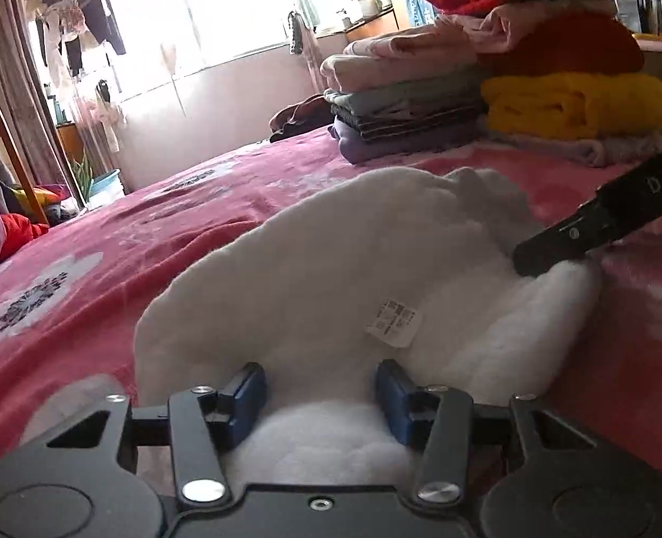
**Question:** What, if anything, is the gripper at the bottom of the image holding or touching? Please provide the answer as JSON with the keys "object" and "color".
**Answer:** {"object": "soft fabric item", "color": "white"}

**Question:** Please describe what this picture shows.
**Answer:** The picture shows a dark gripper at a soft white fabric item on a pink flowered bedspread, with stacks of folded textiles and a bright window in the background.

**Question:** Of the spot at pixel (572,16) and the spot at pixel (190,6), which is a longer way from the camera? Tell me briefly.
**Answer:** The more distant is the spot at pixel (190,6).

**Question:** ok so the spot at pixel (235,142) and the white garment near (336,271), which one is further away from the camera in this shot
Tell me briefly.
**Answer:** The spot at pixel (235,142).

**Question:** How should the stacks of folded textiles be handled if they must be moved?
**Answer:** Support them from below and keep them level.

**Question:** what's the real distance the spot at pixel (458,207) to the white garment near (336,271)
I need it in mm. Tell me briefly.
**Answer:** About 70 millimeters apart.

**Question:** camera to the spot at pixel (458,207) distance pls
I need it in mm. Tell me briefly.
**Answer:** Roughly 186 millimeters.

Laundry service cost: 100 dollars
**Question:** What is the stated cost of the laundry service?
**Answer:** The stated cost of the laundry service is 100 dollars.

